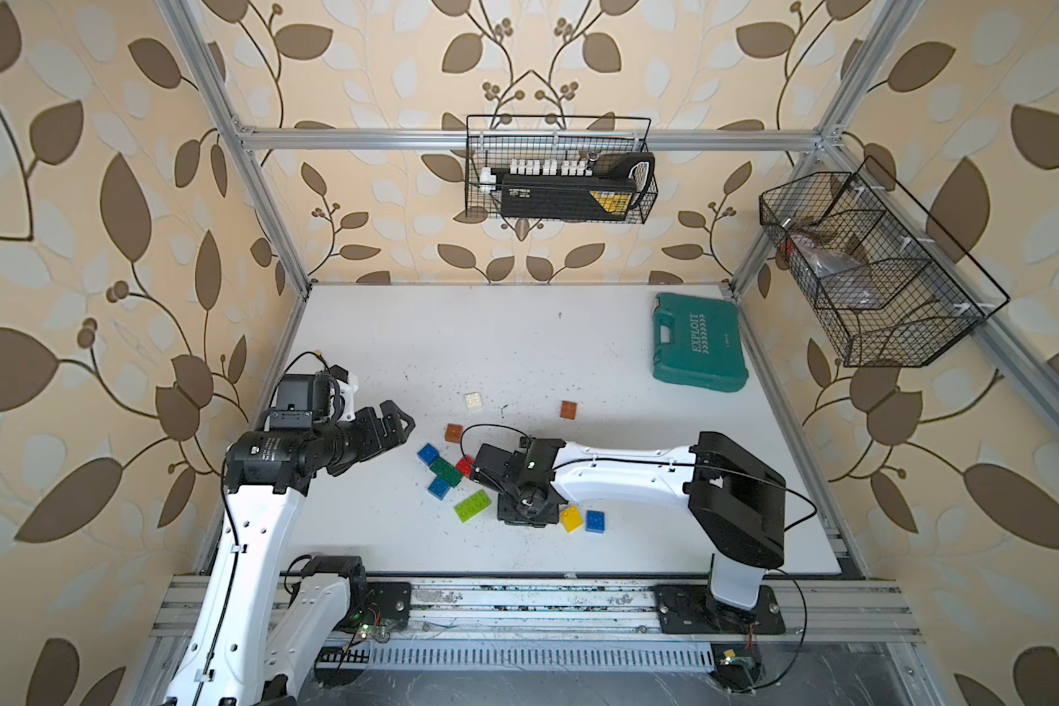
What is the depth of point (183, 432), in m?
0.83
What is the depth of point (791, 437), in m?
0.98
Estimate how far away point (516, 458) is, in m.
0.68
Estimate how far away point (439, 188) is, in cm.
101.7
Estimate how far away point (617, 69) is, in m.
0.84
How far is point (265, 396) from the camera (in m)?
1.07
